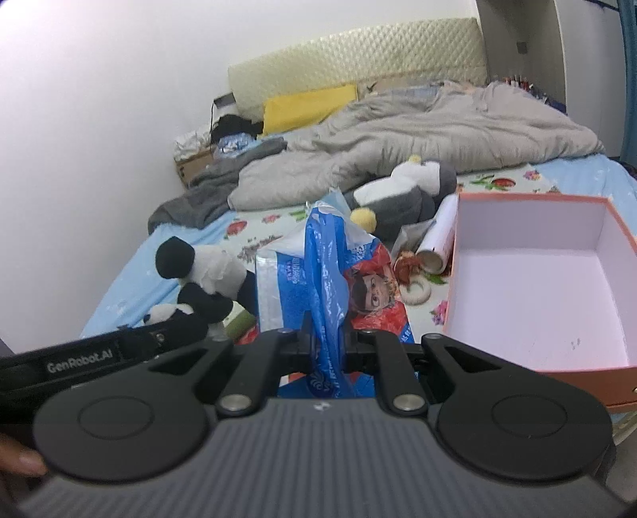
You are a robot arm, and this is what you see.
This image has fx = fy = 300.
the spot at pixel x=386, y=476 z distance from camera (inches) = 1.5
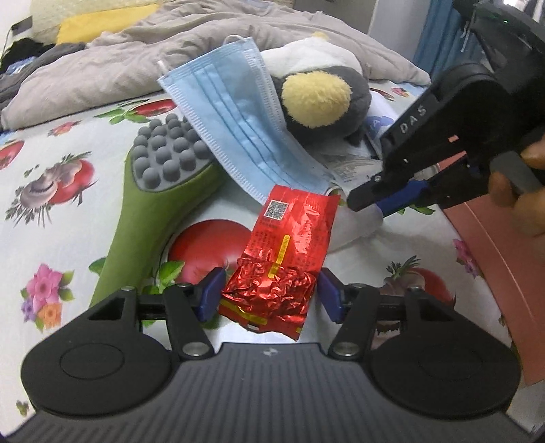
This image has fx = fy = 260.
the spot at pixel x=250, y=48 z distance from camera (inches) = 7.4
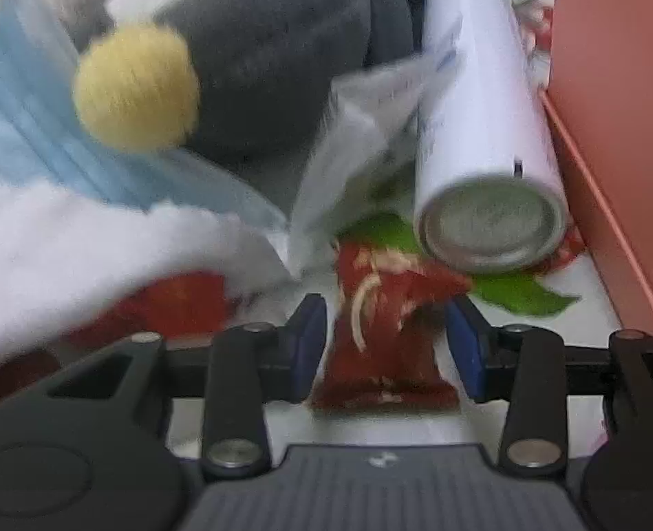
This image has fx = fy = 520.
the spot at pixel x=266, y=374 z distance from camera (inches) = 4.0
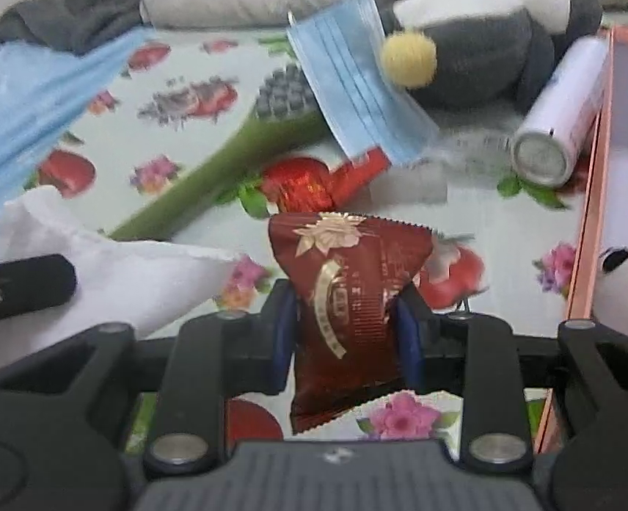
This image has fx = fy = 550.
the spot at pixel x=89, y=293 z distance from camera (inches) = 7.3
